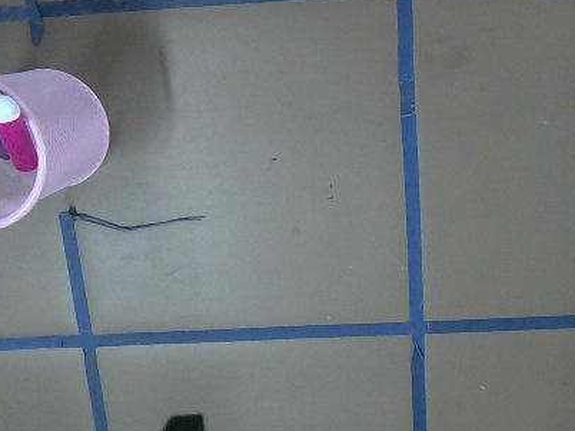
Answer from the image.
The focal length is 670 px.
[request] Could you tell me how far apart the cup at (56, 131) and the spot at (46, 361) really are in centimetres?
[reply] 21.3
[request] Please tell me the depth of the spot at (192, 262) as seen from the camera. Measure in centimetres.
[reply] 49.1
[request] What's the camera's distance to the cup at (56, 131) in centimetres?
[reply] 39.7
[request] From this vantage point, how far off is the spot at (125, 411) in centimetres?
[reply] 53.3
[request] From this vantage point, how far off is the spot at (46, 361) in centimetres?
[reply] 53.0
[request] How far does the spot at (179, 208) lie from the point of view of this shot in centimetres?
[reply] 48.1
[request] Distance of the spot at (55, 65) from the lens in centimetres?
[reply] 46.5
